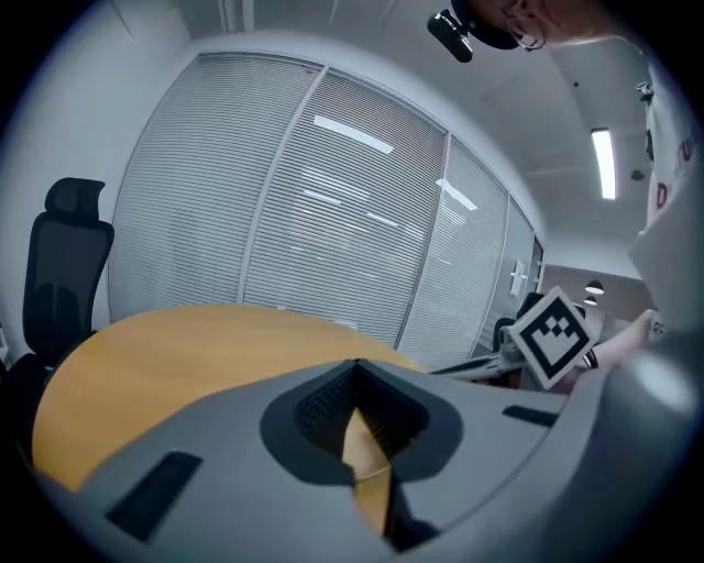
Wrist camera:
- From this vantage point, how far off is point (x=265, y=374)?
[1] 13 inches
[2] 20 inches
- 1
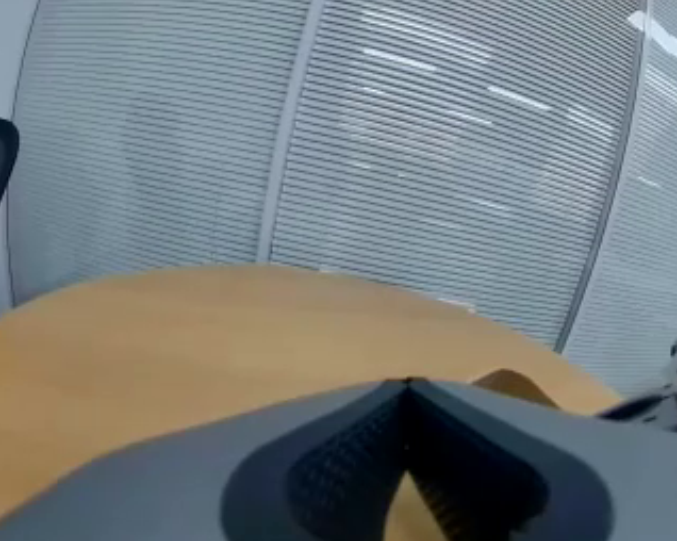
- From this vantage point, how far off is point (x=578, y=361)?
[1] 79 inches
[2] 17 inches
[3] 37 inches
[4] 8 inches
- 3
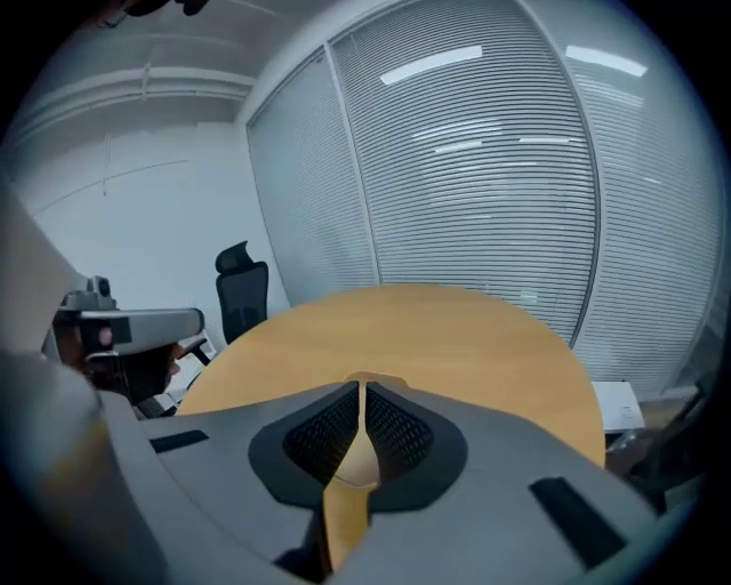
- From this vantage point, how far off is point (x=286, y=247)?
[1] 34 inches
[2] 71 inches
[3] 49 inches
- 3
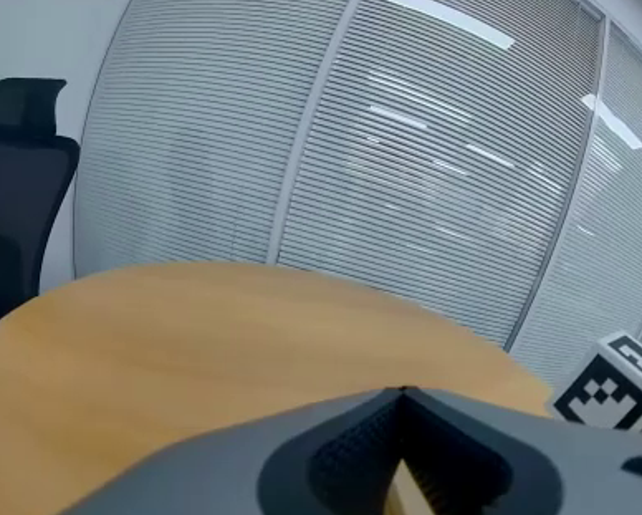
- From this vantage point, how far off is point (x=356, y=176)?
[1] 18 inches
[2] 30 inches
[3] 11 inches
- 2
